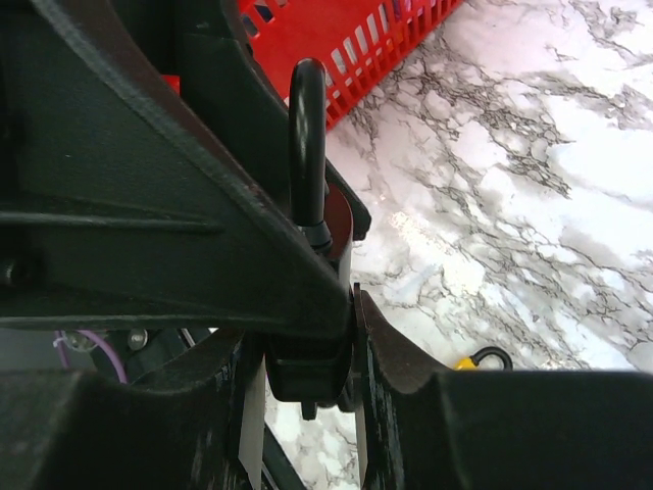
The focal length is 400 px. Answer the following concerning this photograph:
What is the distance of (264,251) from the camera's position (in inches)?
3.41

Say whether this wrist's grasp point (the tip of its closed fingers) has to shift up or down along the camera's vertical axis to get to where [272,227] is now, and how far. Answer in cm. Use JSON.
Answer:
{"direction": "up", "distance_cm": 2.4}

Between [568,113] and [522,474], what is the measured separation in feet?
1.48

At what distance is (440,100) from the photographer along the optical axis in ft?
1.45

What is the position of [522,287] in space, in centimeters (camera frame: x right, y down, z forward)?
(17.9, 3.7, 36.9)

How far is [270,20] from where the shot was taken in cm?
30.0

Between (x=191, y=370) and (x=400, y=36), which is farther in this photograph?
(x=400, y=36)

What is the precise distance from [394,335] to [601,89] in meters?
0.42

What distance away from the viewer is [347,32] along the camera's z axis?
0.36 m

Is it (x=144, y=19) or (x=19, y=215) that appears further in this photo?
(x=144, y=19)

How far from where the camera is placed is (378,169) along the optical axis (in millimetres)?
447

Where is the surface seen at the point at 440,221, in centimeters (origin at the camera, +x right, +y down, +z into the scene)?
(11.4, -2.7, 41.0)

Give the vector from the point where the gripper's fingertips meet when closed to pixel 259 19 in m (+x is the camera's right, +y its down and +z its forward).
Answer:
(-0.045, -0.185, 0.141)

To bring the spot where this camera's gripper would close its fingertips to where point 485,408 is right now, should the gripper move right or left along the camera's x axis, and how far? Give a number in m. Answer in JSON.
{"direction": "right", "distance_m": 0.019}

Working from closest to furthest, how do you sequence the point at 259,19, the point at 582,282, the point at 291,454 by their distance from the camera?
the point at 259,19
the point at 582,282
the point at 291,454

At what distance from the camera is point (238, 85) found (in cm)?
14.3

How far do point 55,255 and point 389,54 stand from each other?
42.8cm

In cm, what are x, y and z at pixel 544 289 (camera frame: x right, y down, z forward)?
(19.6, 3.8, 36.3)

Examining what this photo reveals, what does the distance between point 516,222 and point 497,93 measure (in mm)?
143

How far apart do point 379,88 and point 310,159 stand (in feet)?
1.38

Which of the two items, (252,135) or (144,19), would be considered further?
(252,135)

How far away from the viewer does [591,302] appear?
347 millimetres

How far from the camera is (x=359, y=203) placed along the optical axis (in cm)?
15.6

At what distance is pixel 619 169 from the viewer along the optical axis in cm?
36.4

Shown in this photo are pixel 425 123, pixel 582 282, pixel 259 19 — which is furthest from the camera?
pixel 425 123

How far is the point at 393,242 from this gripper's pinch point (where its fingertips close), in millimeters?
283

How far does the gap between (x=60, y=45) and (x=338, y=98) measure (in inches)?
15.46
